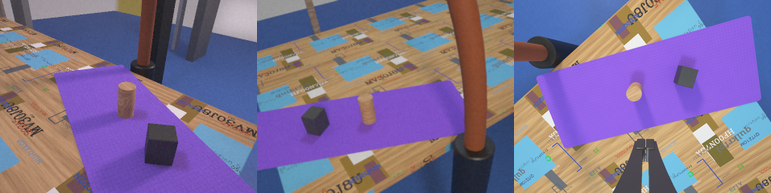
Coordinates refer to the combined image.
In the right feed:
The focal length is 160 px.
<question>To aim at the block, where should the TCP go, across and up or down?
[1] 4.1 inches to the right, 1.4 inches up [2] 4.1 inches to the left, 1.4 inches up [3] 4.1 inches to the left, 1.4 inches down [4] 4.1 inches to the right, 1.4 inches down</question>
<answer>[1] 4.1 inches to the right, 1.4 inches up</answer>
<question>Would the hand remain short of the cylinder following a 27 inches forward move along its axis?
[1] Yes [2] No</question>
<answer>[2] No</answer>
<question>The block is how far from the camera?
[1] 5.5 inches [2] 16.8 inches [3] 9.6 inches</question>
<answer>[2] 16.8 inches</answer>
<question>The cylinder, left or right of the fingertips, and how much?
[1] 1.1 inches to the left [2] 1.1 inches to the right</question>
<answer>[1] 1.1 inches to the left</answer>
